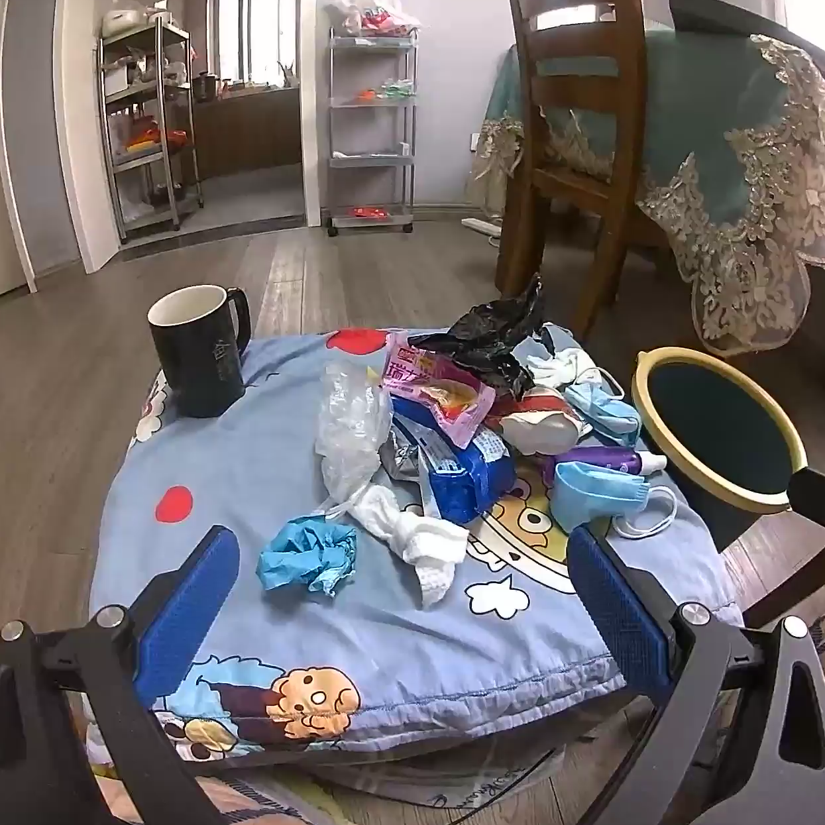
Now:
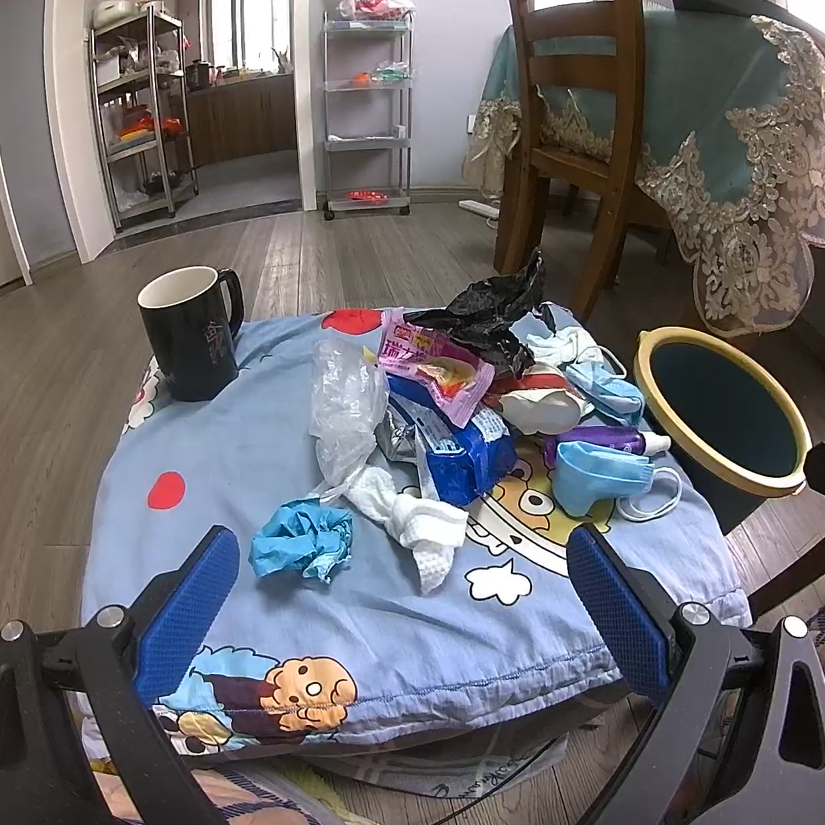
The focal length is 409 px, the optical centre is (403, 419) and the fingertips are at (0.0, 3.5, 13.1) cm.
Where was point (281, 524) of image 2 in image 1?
[288, 539]
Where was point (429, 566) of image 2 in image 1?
[430, 581]
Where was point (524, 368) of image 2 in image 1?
[524, 390]
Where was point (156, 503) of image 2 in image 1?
[163, 516]
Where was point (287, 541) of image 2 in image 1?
[294, 556]
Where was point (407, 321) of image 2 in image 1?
[411, 344]
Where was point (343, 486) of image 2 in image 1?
[348, 503]
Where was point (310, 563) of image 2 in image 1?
[316, 577]
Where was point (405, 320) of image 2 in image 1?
[409, 343]
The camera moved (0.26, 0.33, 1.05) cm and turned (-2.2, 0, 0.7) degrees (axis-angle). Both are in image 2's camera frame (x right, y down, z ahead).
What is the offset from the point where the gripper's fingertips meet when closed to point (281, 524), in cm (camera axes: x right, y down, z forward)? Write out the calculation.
Match in image 1: (288, 539)
Lens distortion: small
With the camera's turn undone = (288, 539) rotated by (2.2, 0, -0.7) degrees = (291, 524)
Parallax in x = 291 - 281 = 10 px
Pixels from centre = 291 - 403 = -112 px
Depth = (focal length × move right - pixels from centre × move ahead) / parallax = (409 × 0.26 - (-112) × 1.05) / 10 = (106.34 - (-117.6)) / 10 = 223.94 / 10 = 22.4 cm
Right of the camera ≈ -7.1 cm
Down from the camera ≈ 6.1 cm
Offset = (right, down, depth) - fingertips = (-7.1, 6.1, 22.4) - (0.0, 3.5, 13.1) = (-7.1, 2.6, 9.3) cm
Is that point where the fingertips would close? no
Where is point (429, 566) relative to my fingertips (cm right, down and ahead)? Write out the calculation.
Match in image 1: (430, 581)
Lens distortion: small
With the camera's turn undone = (430, 581) rotated by (2.2, 0, -0.7) degrees = (431, 563)
Parallax in y = 563 - 566 = -3 px, too small to triangulate
Depth ≈ 22.9 cm
Right of the camera ≈ 1.5 cm
Down from the camera ≈ 8.7 cm
Offset = (right, down, depth) - fingertips = (1.5, 8.7, 22.9) - (0.0, 3.5, 13.1) = (1.5, 5.2, 9.8) cm
Is that point where the fingertips would close? no
